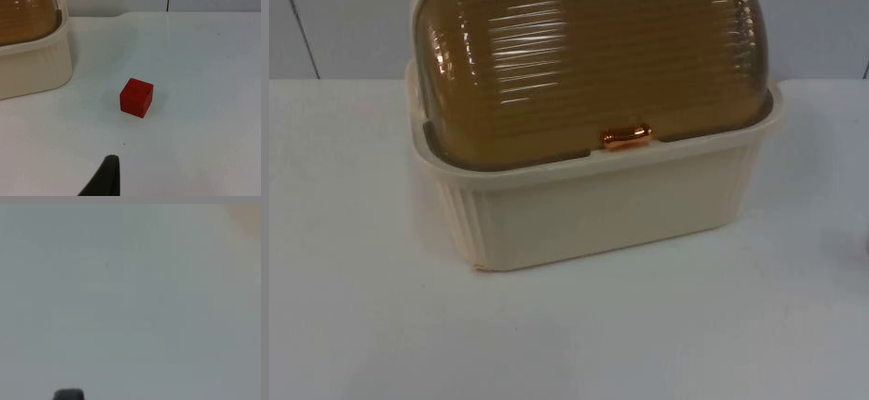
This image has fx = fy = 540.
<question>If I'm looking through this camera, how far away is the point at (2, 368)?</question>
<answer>433 millimetres</answer>
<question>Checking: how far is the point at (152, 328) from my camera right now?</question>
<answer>459 millimetres</answer>
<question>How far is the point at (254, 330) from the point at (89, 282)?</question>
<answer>149 millimetres</answer>
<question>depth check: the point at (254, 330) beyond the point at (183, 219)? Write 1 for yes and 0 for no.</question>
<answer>0</answer>
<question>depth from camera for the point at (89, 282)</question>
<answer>490 millimetres</answer>
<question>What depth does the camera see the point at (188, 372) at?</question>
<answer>432 millimetres</answer>
